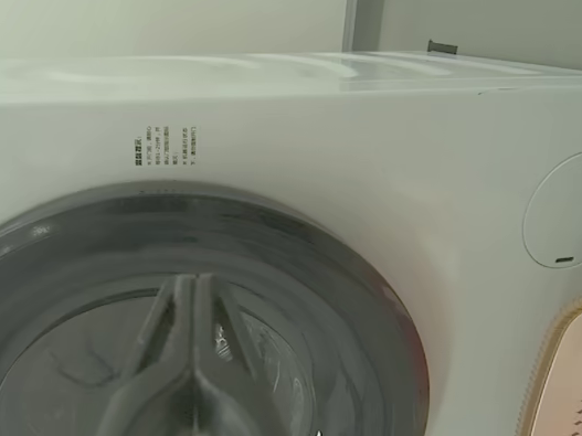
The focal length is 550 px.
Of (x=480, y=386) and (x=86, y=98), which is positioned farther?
(x=480, y=386)

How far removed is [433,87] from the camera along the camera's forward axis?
472 mm

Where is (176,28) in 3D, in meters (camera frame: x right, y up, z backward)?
(-0.196, 0.320, -0.940)

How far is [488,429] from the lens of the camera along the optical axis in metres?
0.573

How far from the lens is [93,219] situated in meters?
0.394

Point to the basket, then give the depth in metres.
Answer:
[572,413], 0.483 metres

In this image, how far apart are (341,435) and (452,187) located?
24.4cm

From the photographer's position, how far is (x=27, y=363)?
16.92 inches

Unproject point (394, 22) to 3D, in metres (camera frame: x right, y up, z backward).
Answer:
(0.191, 0.368, -1.109)

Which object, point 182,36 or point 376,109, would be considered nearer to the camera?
point 376,109

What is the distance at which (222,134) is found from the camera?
427mm

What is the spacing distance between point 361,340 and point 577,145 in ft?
0.804

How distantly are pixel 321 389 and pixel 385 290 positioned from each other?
0.350 ft

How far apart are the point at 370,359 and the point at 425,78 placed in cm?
26.0

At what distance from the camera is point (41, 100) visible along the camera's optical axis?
1.291 ft

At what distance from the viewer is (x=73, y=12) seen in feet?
2.932

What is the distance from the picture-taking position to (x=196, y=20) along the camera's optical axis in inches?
37.18

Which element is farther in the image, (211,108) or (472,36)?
(472,36)
